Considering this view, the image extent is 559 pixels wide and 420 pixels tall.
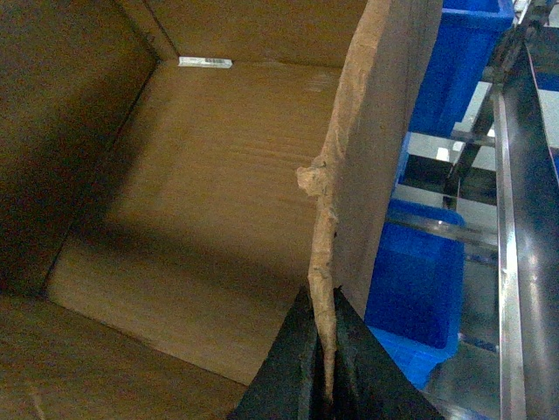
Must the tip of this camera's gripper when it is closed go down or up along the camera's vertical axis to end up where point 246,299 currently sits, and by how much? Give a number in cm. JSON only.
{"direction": "down", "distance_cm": 4.1}

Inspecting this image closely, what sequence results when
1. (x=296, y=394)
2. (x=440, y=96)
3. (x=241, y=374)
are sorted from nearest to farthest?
(x=296, y=394)
(x=241, y=374)
(x=440, y=96)

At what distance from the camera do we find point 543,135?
42.0 cm

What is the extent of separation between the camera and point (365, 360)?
0.07 m

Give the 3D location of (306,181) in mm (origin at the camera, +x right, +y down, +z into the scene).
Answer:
(4, -8, 76)

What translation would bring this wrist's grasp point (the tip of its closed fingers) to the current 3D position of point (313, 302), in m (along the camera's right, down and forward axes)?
(-0.003, -0.003, -0.018)

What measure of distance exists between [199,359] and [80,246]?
6.42 inches

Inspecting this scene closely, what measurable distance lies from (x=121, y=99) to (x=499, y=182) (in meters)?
0.50

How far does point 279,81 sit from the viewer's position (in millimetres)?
359

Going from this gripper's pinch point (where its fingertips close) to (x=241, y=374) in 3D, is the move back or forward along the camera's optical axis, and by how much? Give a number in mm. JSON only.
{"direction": "forward", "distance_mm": 146}

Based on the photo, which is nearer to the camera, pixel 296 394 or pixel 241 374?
pixel 296 394

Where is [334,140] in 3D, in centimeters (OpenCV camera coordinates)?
(1.1, -1.7, 7.9)

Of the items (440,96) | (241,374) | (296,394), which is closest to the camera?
(296,394)

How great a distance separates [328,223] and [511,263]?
1.331ft

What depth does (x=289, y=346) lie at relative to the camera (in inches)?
2.87

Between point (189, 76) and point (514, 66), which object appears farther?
point (514, 66)

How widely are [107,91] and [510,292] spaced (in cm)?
47.3

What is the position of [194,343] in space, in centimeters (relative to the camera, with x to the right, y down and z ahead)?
(-7.0, 9.5, 26.4)

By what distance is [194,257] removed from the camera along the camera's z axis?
29.5 cm

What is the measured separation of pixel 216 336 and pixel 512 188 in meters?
0.43

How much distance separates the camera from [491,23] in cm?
38.6

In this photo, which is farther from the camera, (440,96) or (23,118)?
(440,96)

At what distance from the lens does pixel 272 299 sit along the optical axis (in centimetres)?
26.7

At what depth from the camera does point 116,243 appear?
1.042 feet

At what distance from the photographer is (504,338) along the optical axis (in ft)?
1.13

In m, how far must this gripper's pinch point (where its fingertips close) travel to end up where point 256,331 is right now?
0.17
